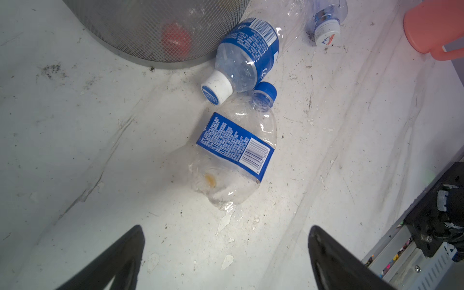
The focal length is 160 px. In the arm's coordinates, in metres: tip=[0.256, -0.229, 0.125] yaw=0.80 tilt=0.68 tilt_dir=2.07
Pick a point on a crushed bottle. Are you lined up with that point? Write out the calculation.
Crushed bottle: pixel (233, 148)
Going straight down, the gripper lands at: (205, 204)
Offset right in the picture ≈ 0.027 m
Offset up in the picture ≈ 0.061 m
Picture right, in the arm's axes = (cos(yaw), sin(yaw)) = (cos(0.80), sin(0.80)) = (0.697, 0.717)
Picture up, in the arm's axes = (-sin(yaw), cos(yaw)) = (-0.717, 0.697)
Move = offset right × picture right + offset up × picture up = 0.027 × (0.697, 0.717) + 0.061 × (-0.717, 0.697) = (-0.025, 0.062) m
Target = tip + move = (0.256, -0.229) + (-0.025, 0.062) = (0.231, -0.167) m
Distance to move = √((-0.025)² + 0.062²) = 0.067 m
Lined up (within 0.02 m)? 0.067 ≥ 0.02, so no
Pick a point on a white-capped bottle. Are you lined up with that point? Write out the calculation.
White-capped bottle: pixel (247, 55)
Going straight down, the gripper lands at: (205, 204)
Offset right in the picture ≈ 0.033 m
Offset up in the picture ≈ 0.144 m
Picture right, in the arm's axes = (cos(yaw), sin(yaw)) = (cos(0.80), sin(0.80)) = (0.697, 0.717)
Picture up, in the arm's axes = (-sin(yaw), cos(yaw)) = (-0.717, 0.697)
Move = offset right × picture right + offset up × picture up = 0.033 × (0.697, 0.717) + 0.144 × (-0.717, 0.697) = (-0.080, 0.124) m
Target = tip + move = (0.256, -0.229) + (-0.080, 0.124) = (0.176, -0.105) m
Distance to move = √((-0.080)² + 0.124²) = 0.148 m
Lined up (within 0.02 m)? 0.148 ≥ 0.02, so no
